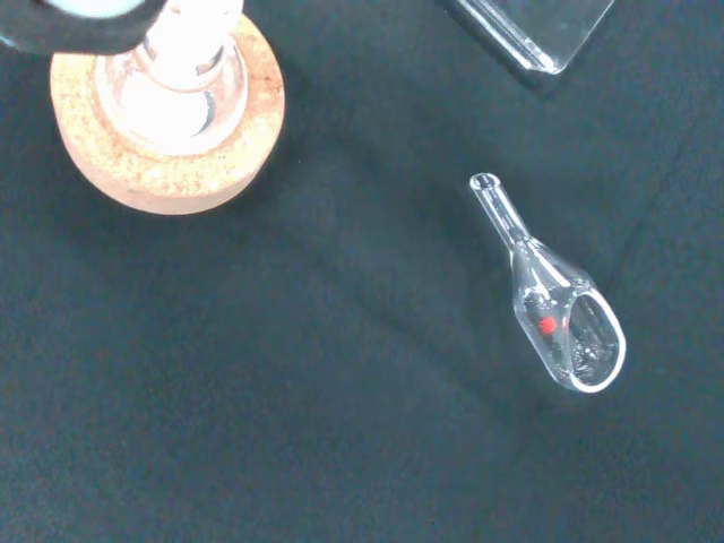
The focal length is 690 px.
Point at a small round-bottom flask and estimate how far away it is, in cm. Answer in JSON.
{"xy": [170, 123], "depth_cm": 24.2}
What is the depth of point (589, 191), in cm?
33.3
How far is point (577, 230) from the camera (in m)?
0.327
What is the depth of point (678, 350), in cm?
33.7
